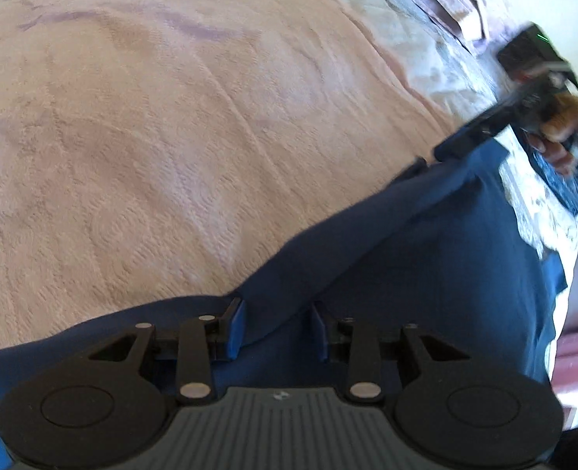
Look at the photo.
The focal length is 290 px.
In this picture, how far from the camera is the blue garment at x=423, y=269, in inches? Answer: Approximately 7.6 inches.
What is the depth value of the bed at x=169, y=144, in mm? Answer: The camera is 182 millimeters from the bed at x=169, y=144.
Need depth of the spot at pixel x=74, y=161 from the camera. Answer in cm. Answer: That's 15.1 centimeters.
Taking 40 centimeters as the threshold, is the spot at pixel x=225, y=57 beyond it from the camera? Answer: no
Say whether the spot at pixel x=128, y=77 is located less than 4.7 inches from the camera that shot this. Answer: no
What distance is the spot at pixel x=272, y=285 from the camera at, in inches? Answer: Around 6.3 inches.
